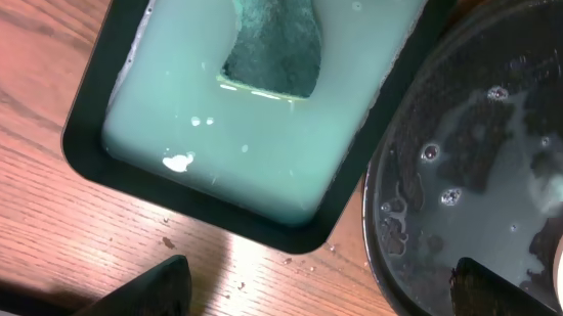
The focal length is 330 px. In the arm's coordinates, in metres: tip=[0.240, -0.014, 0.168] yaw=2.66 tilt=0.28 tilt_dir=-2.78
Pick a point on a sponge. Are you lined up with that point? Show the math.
Sponge: pixel (273, 34)
Going straight down, the gripper lands at: (278, 145)
Offset right in the image ≈ -0.003 m
Offset up in the image ≈ 0.082 m
Image right, in the arm's axes = (cos(yaw), sin(yaw)) = (cos(2.66), sin(2.66)) = (-0.886, 0.463)
Image up, in the arm's axes = (-sin(yaw), cos(yaw)) = (-0.463, -0.886)
Move = offset right * image right + offset up * image up = -0.003 * (-0.886, 0.463) + 0.082 * (-0.463, -0.886) = (-0.035, -0.074) m
Target = tip + move = (0.240, -0.014) + (-0.035, -0.074) = (0.205, -0.088) m
Length of the move = sqrt((-0.035)^2 + (-0.074)^2) = 0.082 m
Lined up (within 0.02 m)? 0.082 >= 0.02, so no
